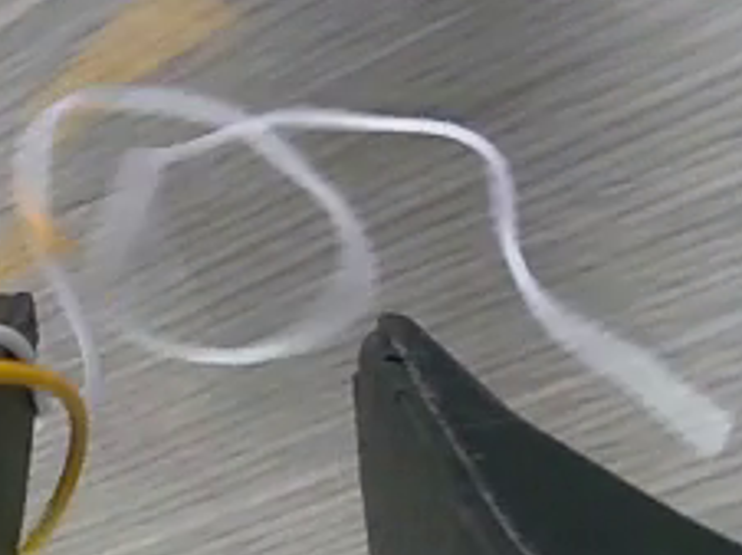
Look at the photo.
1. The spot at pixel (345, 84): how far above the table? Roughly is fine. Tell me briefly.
Relative to the table, the height of the spot at pixel (345, 84) is 0 centimetres.
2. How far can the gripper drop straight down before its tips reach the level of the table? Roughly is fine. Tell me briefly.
The tool tip's height over the table is 4 centimetres.
